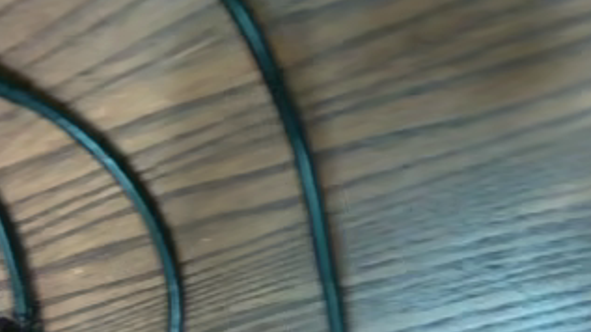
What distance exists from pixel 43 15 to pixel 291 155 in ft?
0.241

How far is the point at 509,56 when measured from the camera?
0.453 feet

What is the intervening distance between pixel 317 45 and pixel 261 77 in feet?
0.053

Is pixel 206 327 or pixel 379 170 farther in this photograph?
pixel 206 327

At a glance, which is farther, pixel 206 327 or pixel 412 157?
pixel 206 327

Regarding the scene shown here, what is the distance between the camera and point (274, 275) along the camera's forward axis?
169 mm

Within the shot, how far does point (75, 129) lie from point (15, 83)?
0.068ft

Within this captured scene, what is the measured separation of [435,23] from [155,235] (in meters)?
0.094

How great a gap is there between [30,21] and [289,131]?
7.3 centimetres

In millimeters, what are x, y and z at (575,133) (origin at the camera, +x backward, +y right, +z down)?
(-141, 67, -8)

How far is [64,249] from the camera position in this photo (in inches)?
7.06

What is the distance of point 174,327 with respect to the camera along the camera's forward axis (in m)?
0.179

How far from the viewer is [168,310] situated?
0.587 feet

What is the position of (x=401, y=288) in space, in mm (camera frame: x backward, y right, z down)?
(-162, 29, 33)

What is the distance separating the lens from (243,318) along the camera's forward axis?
0.175 meters

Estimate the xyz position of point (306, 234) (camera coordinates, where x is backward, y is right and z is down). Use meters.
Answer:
(-0.163, 0.003, 0.018)

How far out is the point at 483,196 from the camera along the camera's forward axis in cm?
15.0

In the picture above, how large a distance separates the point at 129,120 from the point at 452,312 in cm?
10.0

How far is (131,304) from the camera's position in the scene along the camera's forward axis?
181 mm

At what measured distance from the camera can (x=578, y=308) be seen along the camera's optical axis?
0.154 meters
